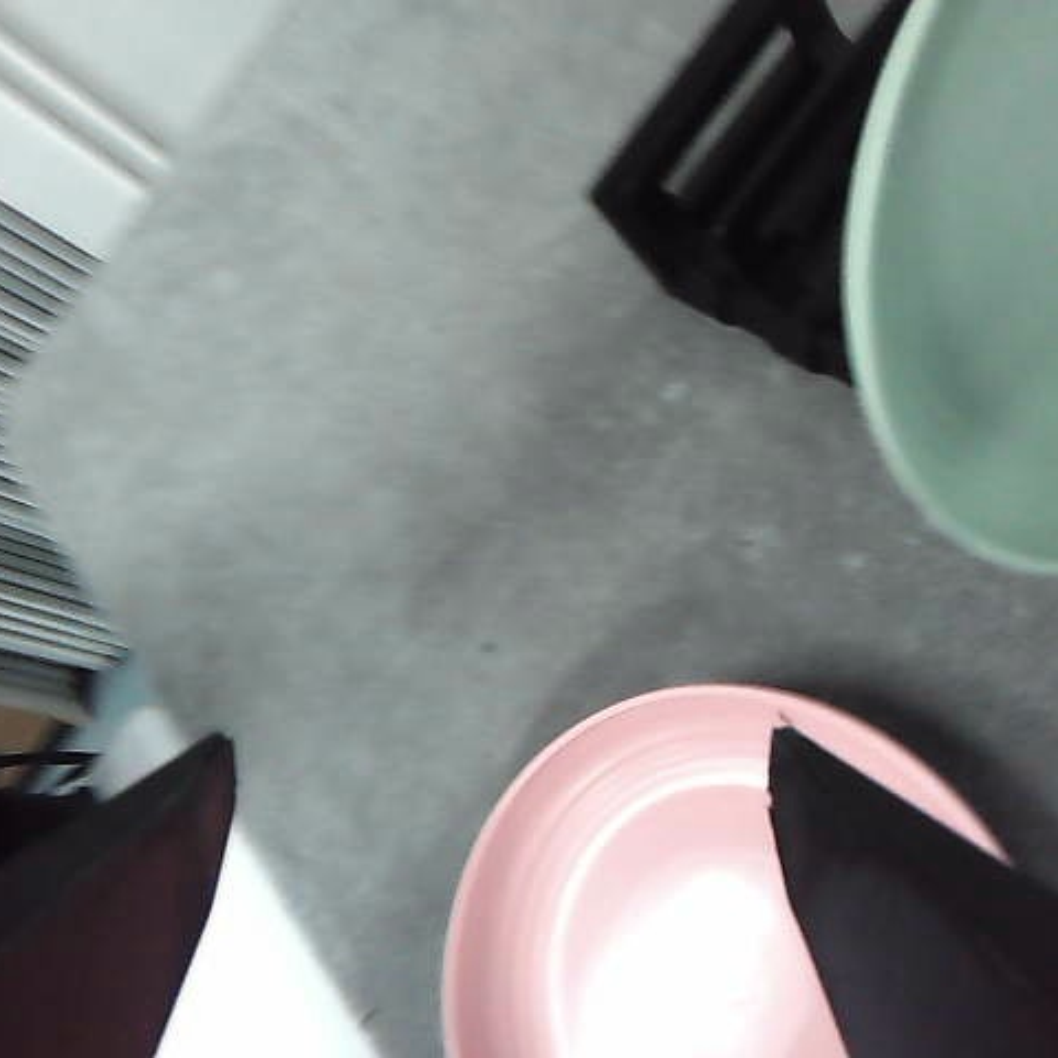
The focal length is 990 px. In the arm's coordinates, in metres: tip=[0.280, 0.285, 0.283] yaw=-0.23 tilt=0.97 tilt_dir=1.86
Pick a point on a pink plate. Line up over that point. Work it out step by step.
Pink plate: at (624, 926)
Going straight down, the gripper lands at: (965, 904)
Error right in the picture ≈ -0.112 m
Error up in the picture ≈ -0.006 m
Picture right, in the arm's axes = (cos(yaw), sin(yaw)) = (cos(-0.23), sin(-0.23)) = (0.974, -0.228)
Picture up, in the arm's axes = (-sin(yaw), cos(yaw)) = (0.228, 0.974)
Move = error right * picture right + error up * picture up = -0.112 * (0.974, -0.228) + (-0.006) * (0.228, 0.974) = (-0.110, 0.020) m
Target = tip + move = (0.280, 0.285) + (-0.110, 0.020) = (0.170, 0.305) m
Distance to move = sqrt((-0.110)^2 + 0.020^2) = 0.112 m
Already lined up (within 0.02 m)? 0.112 >= 0.02, so no
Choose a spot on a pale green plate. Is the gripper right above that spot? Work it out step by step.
Pale green plate: at (1017, 247)
Going straight down, the gripper lands at: (965, 904)
Error right in the picture ≈ 0.062 m
Error up in the picture ≈ 0.146 m
Picture right, in the arm's axes = (cos(yaw), sin(yaw)) = (cos(-0.23), sin(-0.23)) = (0.974, -0.228)
Picture up, in the arm's axes = (-sin(yaw), cos(yaw)) = (0.228, 0.974)
Move = error right * picture right + error up * picture up = 0.062 * (0.974, -0.228) + 0.146 * (0.228, 0.974) = (0.094, 0.128) m
Target = tip + move = (0.280, 0.285) + (0.094, 0.128) = (0.374, 0.413) m
Distance to move = sqrt(0.094^2 + 0.128^2) = 0.159 m
Lined up (within 0.02 m)? 0.159 >= 0.02, so no
